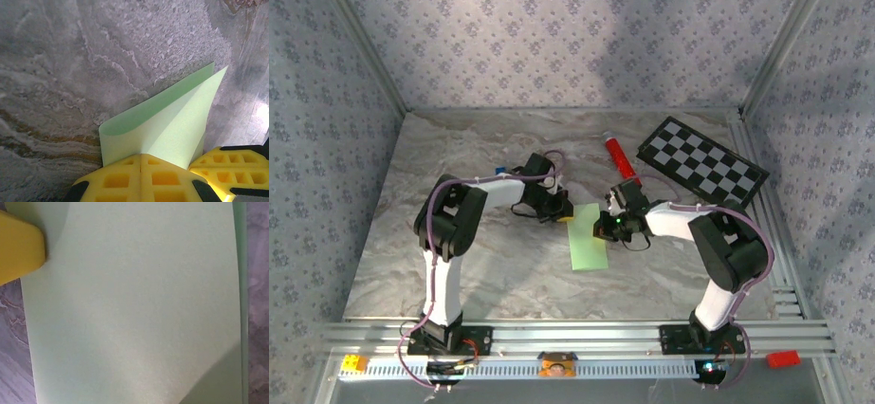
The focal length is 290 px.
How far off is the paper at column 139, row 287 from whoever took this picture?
0.089 m.
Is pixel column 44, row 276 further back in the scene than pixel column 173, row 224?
Yes.
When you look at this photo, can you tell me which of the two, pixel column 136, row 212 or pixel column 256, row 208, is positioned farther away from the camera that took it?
Pixel column 136, row 212.
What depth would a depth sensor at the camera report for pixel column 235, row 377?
0.074 m.
